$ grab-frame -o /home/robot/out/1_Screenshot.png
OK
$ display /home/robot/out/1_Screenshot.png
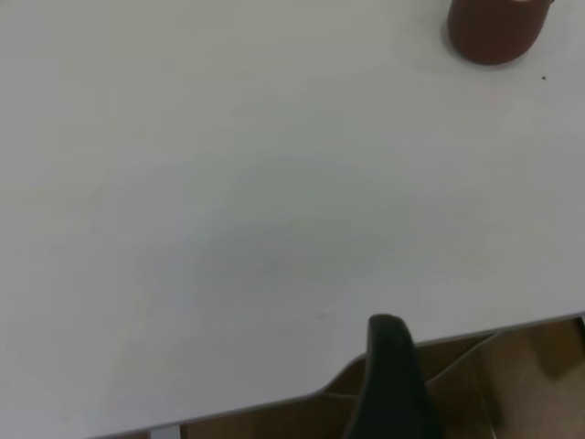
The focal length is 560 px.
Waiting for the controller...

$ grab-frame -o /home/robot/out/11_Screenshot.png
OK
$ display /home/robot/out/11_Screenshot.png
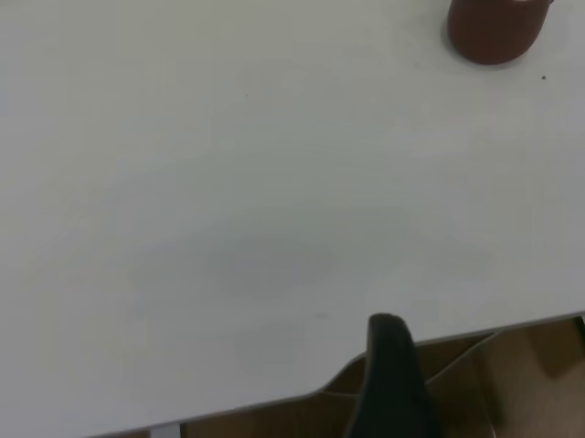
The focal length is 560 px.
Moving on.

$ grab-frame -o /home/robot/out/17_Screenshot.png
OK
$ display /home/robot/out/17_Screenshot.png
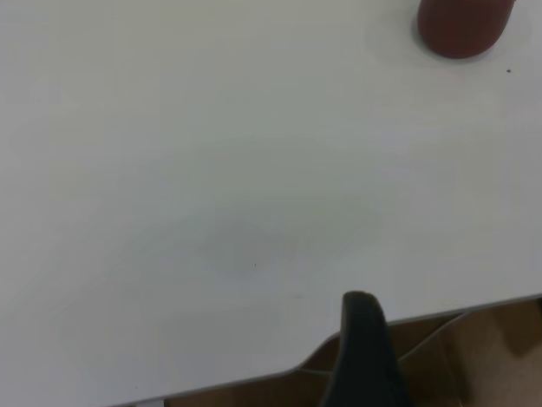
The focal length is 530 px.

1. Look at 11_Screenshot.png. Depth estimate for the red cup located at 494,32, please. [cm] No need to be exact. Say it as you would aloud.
fifty-four centimetres
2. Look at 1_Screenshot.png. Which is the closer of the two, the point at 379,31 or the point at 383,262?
the point at 383,262
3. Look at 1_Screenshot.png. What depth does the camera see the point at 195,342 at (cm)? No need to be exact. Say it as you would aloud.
forty-six centimetres
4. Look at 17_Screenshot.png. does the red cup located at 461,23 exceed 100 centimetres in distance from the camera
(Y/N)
N
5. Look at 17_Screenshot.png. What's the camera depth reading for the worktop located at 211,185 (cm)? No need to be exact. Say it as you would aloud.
fifty-two centimetres
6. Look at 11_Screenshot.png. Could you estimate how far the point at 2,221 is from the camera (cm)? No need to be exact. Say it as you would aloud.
fifty-one centimetres
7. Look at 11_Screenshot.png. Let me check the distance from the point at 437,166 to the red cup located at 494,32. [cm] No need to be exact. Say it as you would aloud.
fourteen centimetres
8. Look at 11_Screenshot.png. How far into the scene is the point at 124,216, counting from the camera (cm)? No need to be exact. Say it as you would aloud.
fifty-one centimetres
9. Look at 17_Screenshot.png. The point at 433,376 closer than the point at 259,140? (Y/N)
N
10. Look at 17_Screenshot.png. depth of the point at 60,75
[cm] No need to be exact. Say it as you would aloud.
fifty-eight centimetres
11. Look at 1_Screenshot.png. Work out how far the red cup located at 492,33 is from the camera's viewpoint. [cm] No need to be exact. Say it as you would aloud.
fifty-four centimetres
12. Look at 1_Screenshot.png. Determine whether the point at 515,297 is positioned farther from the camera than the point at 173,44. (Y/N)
N
